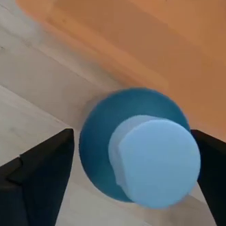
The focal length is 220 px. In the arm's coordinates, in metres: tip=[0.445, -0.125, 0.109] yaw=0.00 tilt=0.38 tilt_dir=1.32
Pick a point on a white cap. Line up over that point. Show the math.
White cap: pixel (155, 160)
Where the gripper would land: (133, 138)
Gap right in the image ≈ 0.001 m
Gap up in the image ≈ -0.002 m
Image right, in the arm's axes = (cos(yaw), sin(yaw)) = (cos(0.00), sin(0.00)) = (1.000, 0.000)
Image up, in the arm's axes = (-sin(yaw), cos(yaw)) = (0.000, 1.000)
Move = gap right × image right + gap up × image up = 0.001 × (1.000, 0.000) + (-0.002) × (0.000, 1.000) = (0.001, -0.002) m
Target = tip + move = (0.445, -0.125) + (0.001, -0.002) = (0.446, -0.127) m
Distance to move = √(0.001² + (-0.002)²) = 0.002 m
Already lined up (within 0.02 m)? 0.002 < 0.02, so yes
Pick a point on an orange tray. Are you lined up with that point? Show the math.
Orange tray: pixel (168, 42)
Where the gripper would land: (133, 138)
Gap right in the image ≈ 0.061 m
Gap up in the image ≈ 0.083 m
Image right, in the arm's axes = (cos(yaw), sin(yaw)) = (cos(0.00), sin(0.00)) = (1.000, 0.000)
Image up, in the arm's axes = (-sin(yaw), cos(yaw)) = (0.000, 1.000)
Move = gap right × image right + gap up × image up = 0.061 × (1.000, 0.000) + 0.083 × (0.000, 1.000) = (0.061, 0.083) m
Target = tip + move = (0.445, -0.125) + (0.061, 0.083) = (0.506, -0.042) m
Distance to move = √(0.061² + 0.083²) = 0.103 m
Lined up (within 0.02 m)? 0.103 ≥ 0.02, so no
